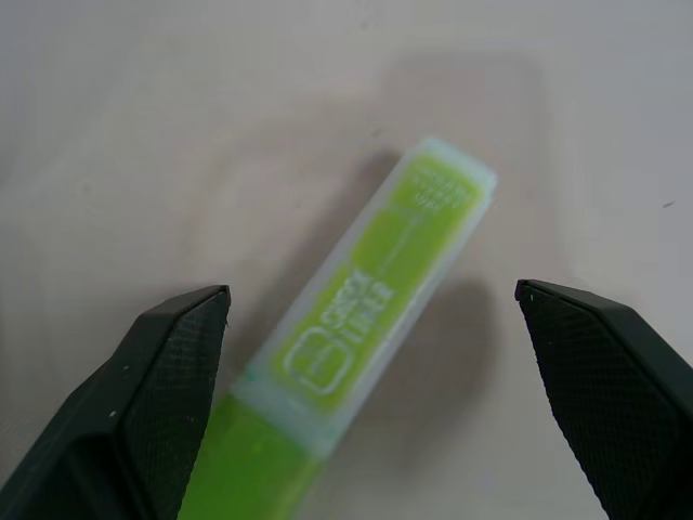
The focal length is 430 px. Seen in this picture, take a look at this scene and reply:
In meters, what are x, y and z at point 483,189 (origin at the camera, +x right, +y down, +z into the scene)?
(0.039, -0.019, 0.114)

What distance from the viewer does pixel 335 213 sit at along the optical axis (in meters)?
0.12

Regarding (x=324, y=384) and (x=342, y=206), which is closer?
(x=324, y=384)

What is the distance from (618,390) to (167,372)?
2.81 inches

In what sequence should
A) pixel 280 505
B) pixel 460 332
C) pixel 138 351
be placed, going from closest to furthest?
pixel 138 351
pixel 280 505
pixel 460 332

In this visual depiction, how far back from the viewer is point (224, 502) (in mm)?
87

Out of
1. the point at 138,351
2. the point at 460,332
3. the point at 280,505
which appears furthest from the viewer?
the point at 460,332

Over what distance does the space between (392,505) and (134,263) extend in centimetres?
8.8

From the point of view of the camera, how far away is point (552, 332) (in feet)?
0.28

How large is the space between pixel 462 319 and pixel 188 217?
8.0 cm

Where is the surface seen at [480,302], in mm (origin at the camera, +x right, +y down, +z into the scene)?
(37, 11, 114)

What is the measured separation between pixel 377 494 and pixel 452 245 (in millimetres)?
61

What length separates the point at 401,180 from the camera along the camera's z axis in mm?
115

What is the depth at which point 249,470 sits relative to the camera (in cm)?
8.8

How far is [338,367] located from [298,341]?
0.035ft

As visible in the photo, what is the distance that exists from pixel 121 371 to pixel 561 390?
79 mm

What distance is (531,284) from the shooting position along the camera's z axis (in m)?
0.10

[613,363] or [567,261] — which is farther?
[567,261]

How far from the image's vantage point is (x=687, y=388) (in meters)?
0.06

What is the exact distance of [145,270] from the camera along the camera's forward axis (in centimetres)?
11.3

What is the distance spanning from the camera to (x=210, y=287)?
9.3cm

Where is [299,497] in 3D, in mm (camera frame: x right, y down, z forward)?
(-9, 52, 94)

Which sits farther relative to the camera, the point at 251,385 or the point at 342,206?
the point at 342,206
